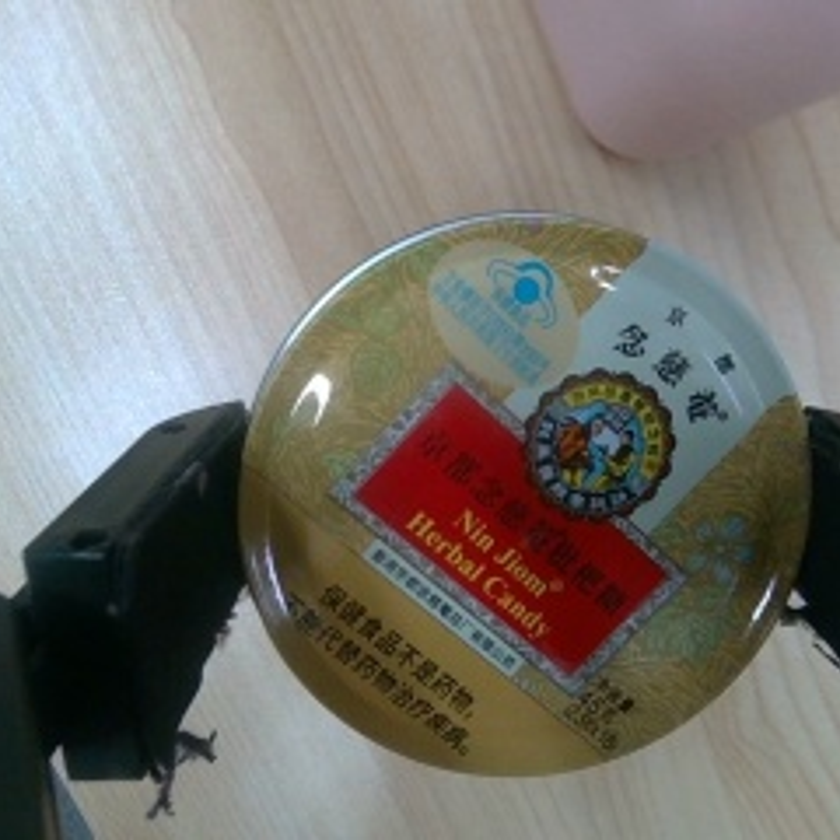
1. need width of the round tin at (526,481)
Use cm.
6.4 centimetres
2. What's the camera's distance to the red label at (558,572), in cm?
8.6 centimetres
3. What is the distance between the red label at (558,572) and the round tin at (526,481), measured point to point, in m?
0.011 metres
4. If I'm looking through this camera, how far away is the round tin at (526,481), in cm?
8.4 centimetres
